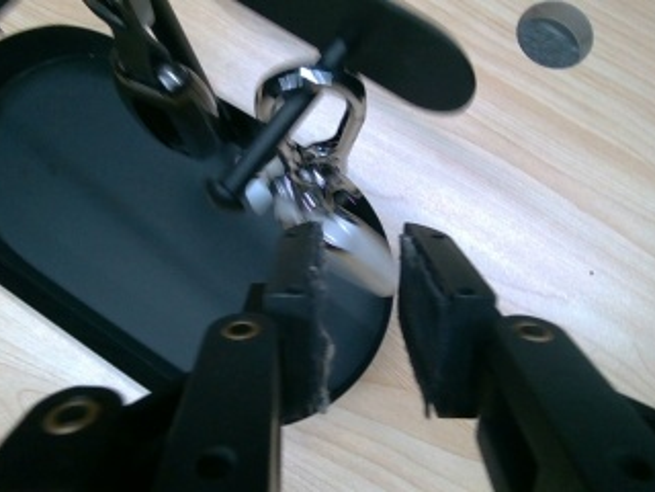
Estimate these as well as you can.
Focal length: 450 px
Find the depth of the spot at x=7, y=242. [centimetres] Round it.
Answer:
27 centimeters
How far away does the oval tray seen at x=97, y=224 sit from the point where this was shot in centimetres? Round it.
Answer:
27 centimeters
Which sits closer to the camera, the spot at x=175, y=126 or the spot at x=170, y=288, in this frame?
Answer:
The spot at x=175, y=126
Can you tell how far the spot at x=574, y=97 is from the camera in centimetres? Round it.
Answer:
29 centimeters
